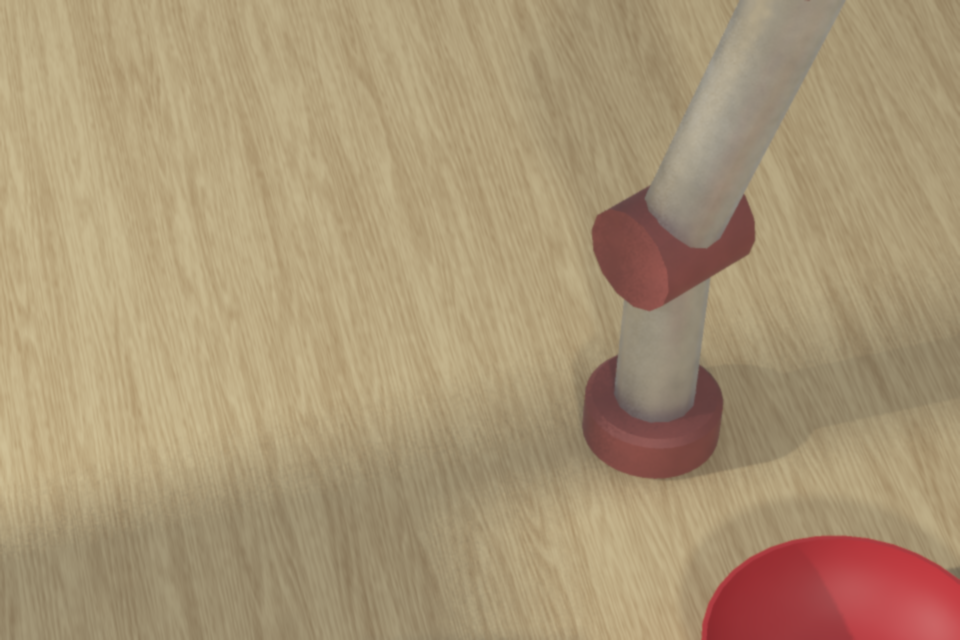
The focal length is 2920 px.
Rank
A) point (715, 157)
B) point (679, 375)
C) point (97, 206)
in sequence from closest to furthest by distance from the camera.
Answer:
point (715, 157) < point (679, 375) < point (97, 206)

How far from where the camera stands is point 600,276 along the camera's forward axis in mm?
1923

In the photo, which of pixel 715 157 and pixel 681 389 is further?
pixel 681 389

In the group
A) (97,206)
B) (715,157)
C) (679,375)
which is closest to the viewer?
(715,157)

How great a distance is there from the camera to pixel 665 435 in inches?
69.80

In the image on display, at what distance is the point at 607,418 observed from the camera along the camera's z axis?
70.13 inches

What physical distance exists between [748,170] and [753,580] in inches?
9.61

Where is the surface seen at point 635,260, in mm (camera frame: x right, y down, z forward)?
(90, -34, 1684)

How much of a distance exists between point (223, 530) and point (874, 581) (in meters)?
0.387

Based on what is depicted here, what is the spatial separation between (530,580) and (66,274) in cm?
39.1

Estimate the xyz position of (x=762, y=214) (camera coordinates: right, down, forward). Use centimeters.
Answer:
(19.1, -7.1, 197.4)

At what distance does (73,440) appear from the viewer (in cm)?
179.7

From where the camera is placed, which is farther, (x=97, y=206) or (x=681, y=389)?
(x=97, y=206)

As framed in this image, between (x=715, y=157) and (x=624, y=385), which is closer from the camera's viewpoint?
(x=715, y=157)

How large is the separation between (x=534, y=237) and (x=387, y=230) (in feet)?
0.322

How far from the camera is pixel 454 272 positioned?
6.300ft

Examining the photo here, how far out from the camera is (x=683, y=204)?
5.394ft

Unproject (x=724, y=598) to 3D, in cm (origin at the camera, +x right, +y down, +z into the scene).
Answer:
(14.0, 15.9, 167.1)

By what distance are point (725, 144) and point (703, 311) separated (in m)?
0.167

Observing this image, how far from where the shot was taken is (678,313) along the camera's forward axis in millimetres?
1717

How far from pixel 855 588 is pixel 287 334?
40.8cm

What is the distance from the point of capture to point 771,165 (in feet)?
6.597

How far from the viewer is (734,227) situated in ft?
5.547
